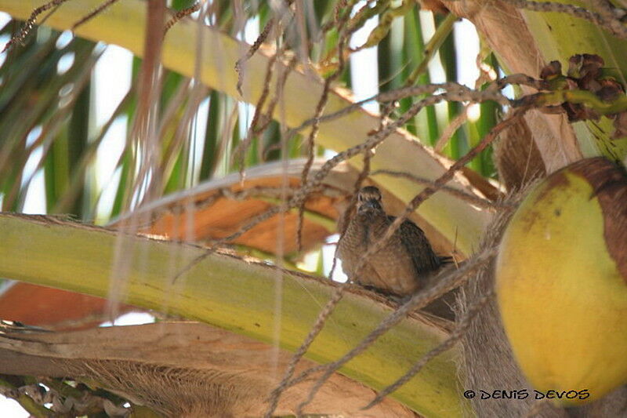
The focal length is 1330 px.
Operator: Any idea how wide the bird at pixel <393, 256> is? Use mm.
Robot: 96
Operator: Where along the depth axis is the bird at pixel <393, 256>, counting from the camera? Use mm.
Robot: 1530
